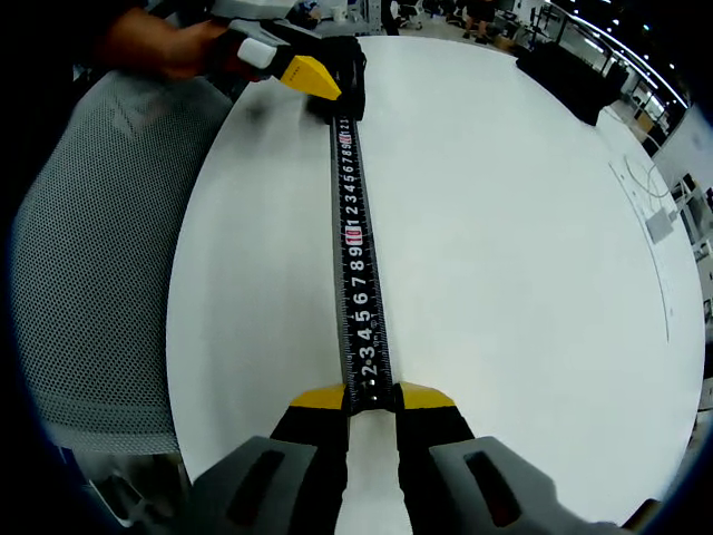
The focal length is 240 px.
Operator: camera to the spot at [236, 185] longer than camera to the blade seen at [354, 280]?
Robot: yes
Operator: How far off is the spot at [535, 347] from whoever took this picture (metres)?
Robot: 0.126 m
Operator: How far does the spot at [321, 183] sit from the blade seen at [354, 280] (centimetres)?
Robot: 9.1 cm
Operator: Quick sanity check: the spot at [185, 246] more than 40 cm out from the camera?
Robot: no
